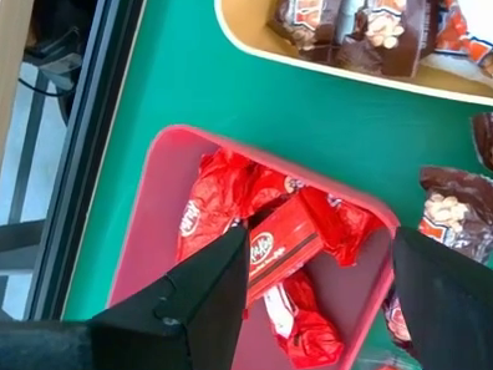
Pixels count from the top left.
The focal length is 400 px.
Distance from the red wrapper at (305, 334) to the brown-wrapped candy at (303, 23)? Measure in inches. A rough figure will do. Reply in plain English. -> The real-world distance between the brown-wrapped candy at (303, 23) and the red wrapper at (305, 334) is approximately 6 inches.
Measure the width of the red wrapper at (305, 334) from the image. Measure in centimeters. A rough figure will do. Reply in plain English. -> The true width of the red wrapper at (305, 334) is 3 centimeters.
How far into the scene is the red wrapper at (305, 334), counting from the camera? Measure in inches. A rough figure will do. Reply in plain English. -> Looking through the camera, the red wrapper at (305, 334) is about 9 inches away.
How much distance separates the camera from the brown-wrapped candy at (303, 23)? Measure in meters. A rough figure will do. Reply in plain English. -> Measured from the camera, the brown-wrapped candy at (303, 23) is 0.20 meters away.
